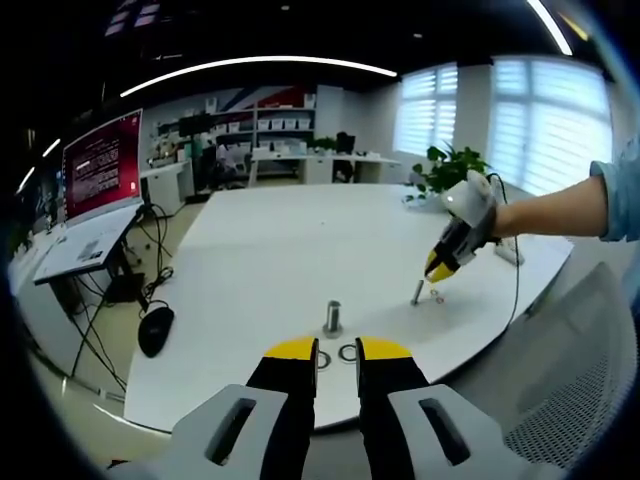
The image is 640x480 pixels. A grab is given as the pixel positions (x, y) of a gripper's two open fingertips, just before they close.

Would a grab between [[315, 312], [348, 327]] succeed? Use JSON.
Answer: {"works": true}

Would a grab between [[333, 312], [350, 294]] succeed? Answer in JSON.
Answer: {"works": false, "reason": "finger_hits_object"}

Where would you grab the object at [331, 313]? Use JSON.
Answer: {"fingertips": [[319, 317], [346, 315]]}

